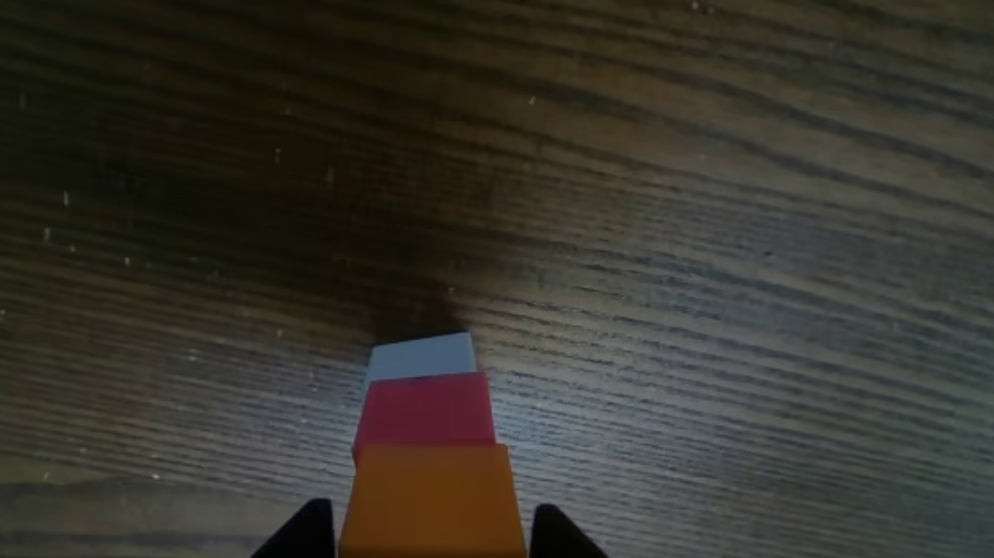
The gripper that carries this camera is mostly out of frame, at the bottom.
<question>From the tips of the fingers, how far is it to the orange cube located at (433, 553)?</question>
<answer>The gap between the jaw tips and the orange cube located at (433, 553) is about 0.7 in.</answer>
